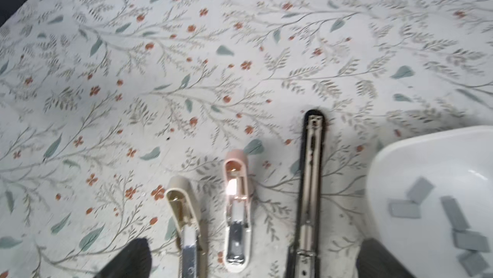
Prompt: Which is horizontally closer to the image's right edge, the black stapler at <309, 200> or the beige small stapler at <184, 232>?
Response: The black stapler.

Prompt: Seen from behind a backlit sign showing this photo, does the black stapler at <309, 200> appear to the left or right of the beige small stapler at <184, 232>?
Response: Left.

